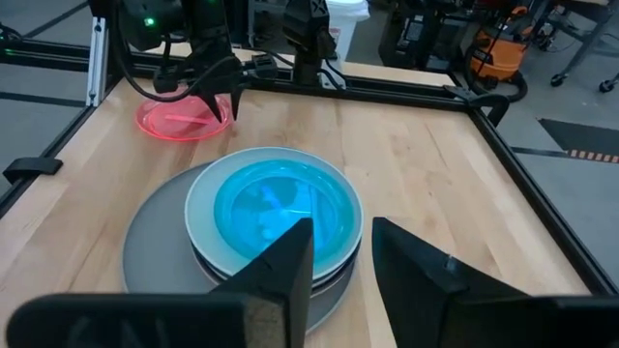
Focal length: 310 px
Q1. Estimate the left/right move needed to align the gripper with the cyan plate at (276, 209). Reply in plain English.
A1. 0.051 m left to line up with the cyan plate at (276, 209).

Q2. How far does the cyan plate at (276, 209) lie from the point of view of this shot? Reply in plain English.
A2. Depth: 0.367 m.

